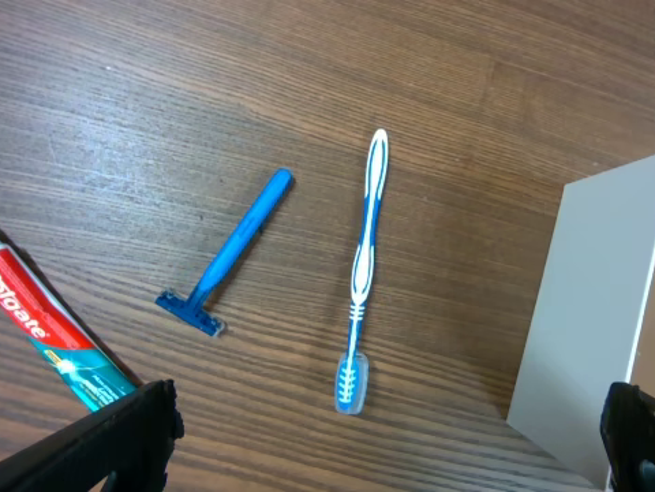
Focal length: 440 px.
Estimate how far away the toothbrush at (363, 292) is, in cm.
28.8
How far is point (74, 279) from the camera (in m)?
0.26
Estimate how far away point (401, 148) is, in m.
0.31
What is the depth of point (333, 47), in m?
0.31
